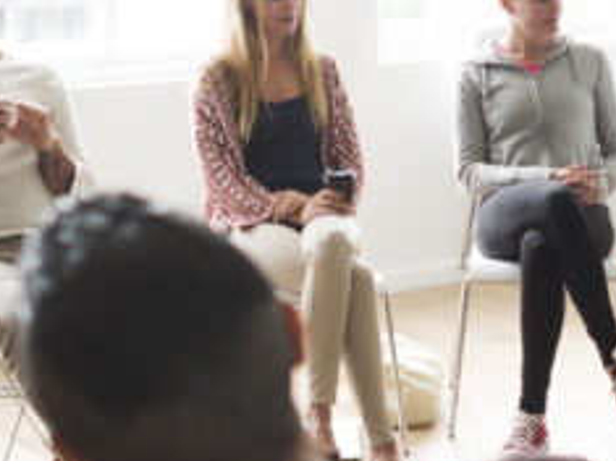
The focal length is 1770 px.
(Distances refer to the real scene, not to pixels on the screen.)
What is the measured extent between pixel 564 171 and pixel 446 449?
71 cm

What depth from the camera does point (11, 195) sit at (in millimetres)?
3928

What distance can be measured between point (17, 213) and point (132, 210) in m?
2.85

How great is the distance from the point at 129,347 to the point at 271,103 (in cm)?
307

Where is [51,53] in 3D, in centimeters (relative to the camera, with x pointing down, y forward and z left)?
(-52, 540, 74)

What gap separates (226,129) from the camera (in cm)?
408

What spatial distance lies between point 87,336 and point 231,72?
305cm

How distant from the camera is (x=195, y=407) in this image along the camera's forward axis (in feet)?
3.63

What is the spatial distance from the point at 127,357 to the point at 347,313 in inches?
112

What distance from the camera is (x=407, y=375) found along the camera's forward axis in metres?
4.36

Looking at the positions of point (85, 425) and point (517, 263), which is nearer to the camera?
point (85, 425)

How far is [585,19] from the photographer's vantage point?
21.0 ft

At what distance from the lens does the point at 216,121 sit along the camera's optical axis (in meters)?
4.08

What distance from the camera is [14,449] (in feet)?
14.4

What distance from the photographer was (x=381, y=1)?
5.95 m

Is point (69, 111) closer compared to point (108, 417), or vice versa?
point (108, 417)

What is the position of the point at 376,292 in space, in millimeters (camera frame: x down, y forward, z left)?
(138, 4007, -153)

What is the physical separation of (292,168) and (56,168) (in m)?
0.55

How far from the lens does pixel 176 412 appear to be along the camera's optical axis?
1104 mm

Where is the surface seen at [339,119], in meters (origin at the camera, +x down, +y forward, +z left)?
(-0.26, 4.22, -0.07)
